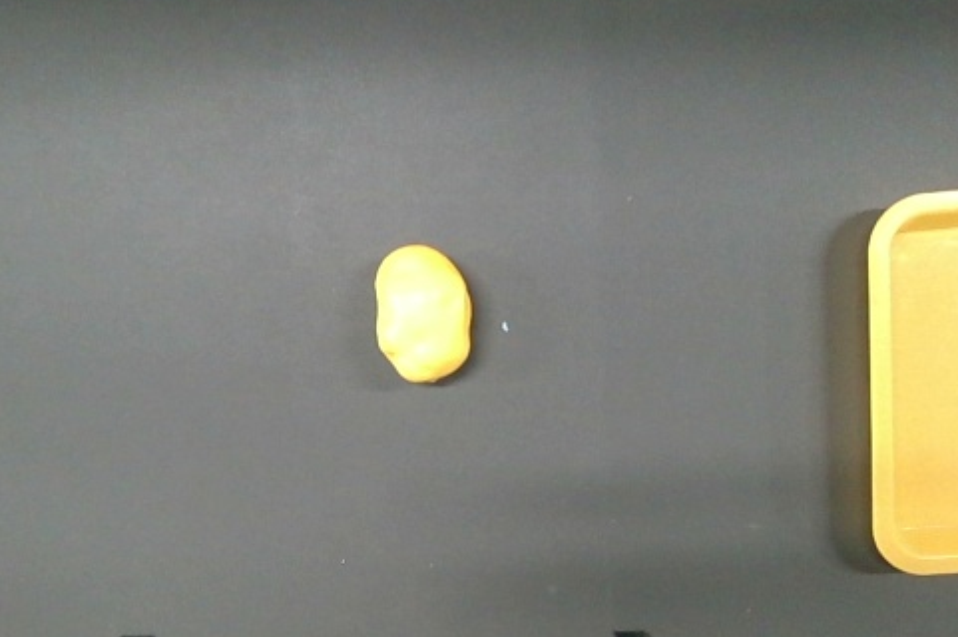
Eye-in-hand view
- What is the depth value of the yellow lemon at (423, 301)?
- About 0.514 metres
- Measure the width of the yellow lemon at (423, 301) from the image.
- About 0.063 metres
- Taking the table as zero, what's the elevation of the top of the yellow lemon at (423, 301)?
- About 0.047 metres
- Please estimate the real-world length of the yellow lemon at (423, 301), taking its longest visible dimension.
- About 0.092 metres
